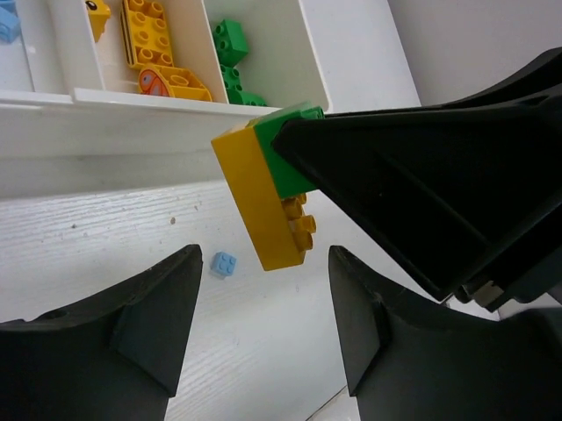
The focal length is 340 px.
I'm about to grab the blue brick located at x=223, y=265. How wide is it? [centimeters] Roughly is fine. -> around 2 centimeters
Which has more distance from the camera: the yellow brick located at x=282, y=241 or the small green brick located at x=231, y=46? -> the small green brick
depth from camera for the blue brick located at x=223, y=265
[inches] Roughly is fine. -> around 11 inches
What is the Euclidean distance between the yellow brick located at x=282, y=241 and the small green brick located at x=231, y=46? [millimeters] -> around 239 millimeters
